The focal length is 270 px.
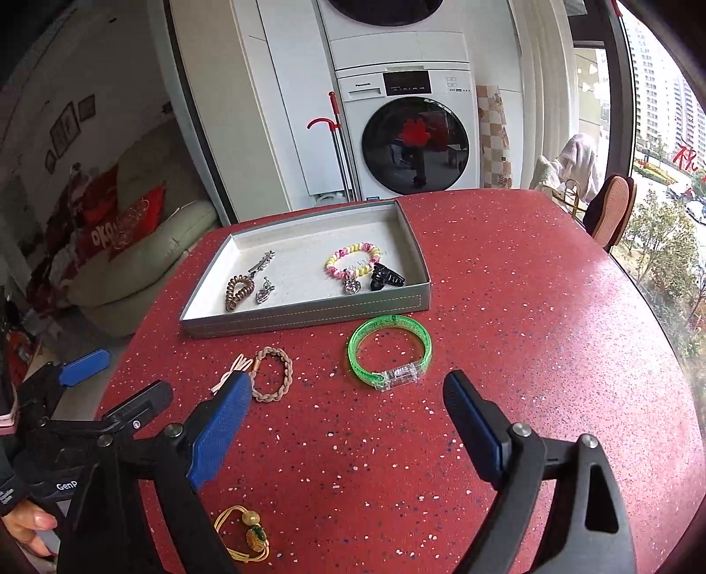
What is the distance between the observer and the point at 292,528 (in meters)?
0.141

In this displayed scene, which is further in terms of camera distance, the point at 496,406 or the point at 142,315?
the point at 142,315

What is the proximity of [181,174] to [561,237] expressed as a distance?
1561 millimetres

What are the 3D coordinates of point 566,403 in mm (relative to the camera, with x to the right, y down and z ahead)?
(183, 85, 158)

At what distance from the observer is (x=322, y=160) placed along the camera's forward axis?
1.166 metres

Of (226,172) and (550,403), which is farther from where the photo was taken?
(226,172)

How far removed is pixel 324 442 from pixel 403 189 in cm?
122.3

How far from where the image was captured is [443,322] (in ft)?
0.828

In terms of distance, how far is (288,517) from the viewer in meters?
0.148

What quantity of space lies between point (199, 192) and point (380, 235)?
45.72 inches

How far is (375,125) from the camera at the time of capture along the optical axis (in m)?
0.990

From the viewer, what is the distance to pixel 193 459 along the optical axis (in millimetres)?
59

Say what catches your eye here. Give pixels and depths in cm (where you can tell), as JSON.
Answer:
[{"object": "green bangle", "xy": [388, 347]}, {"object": "chair", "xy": [611, 212]}, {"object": "brown braided bracelet", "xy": [272, 374]}, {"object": "yellow cord bracelet", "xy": [251, 534]}, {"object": "grey tray", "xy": [305, 316], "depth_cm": 27.2}]

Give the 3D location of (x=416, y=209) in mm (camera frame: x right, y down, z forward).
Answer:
(121, -157, 435)

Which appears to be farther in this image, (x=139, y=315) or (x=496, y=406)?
(x=139, y=315)

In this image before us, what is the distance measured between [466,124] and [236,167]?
99.2 cm

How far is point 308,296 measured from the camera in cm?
31.5

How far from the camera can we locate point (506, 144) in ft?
3.203
